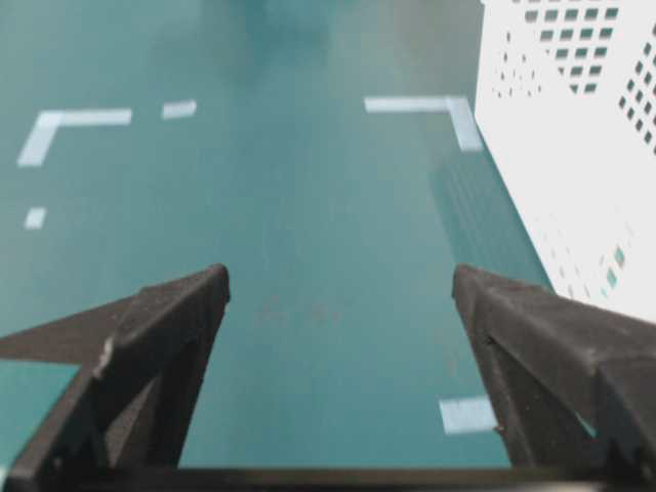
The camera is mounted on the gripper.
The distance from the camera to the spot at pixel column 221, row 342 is 0.386m.
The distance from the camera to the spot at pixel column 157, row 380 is 0.127m.
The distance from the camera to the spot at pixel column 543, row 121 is 0.388m.
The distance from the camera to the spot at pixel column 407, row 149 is 0.515m.
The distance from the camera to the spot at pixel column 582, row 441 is 0.117m.
